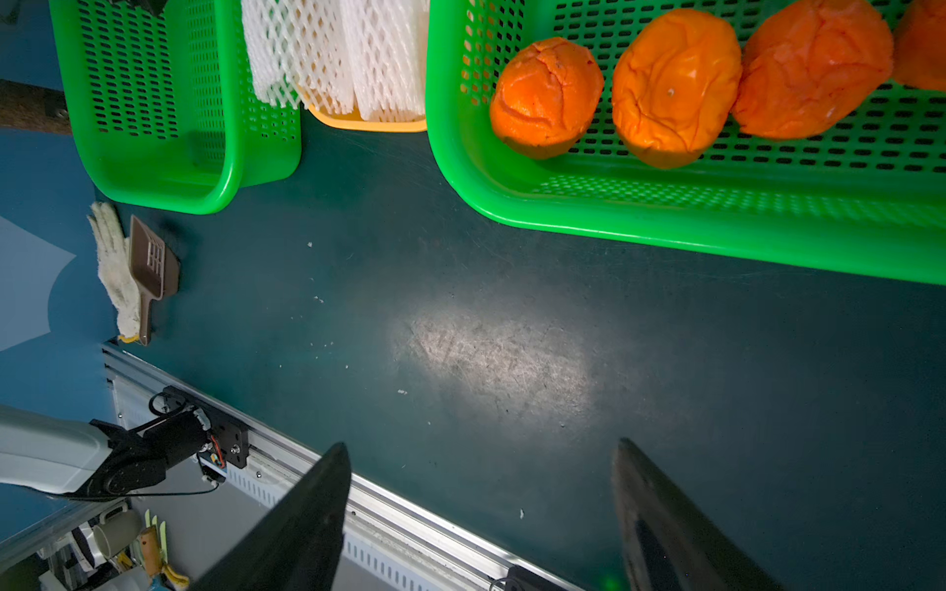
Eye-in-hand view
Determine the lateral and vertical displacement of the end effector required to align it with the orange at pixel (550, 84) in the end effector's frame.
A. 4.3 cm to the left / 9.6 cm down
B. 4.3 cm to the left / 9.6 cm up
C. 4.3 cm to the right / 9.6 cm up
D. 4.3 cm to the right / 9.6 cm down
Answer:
C. 4.3 cm to the right / 9.6 cm up
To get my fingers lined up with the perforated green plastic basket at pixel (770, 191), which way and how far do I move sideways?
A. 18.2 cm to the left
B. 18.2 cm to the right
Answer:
B. 18.2 cm to the right
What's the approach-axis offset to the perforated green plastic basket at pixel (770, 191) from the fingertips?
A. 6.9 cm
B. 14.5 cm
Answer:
B. 14.5 cm
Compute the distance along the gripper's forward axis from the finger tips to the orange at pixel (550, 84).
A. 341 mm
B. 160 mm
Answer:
B. 160 mm
